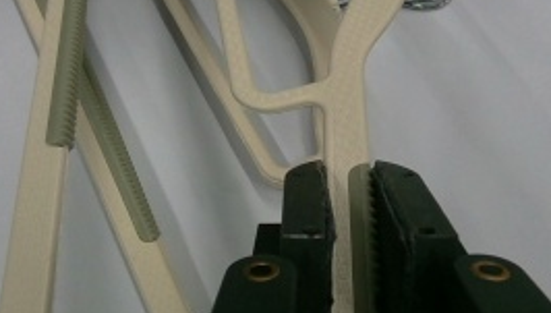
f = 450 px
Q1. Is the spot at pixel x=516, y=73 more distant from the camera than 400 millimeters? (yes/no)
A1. No

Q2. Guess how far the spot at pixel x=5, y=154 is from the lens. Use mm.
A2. Approximately 186 millimeters

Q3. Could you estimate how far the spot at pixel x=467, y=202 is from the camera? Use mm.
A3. Approximately 190 millimeters

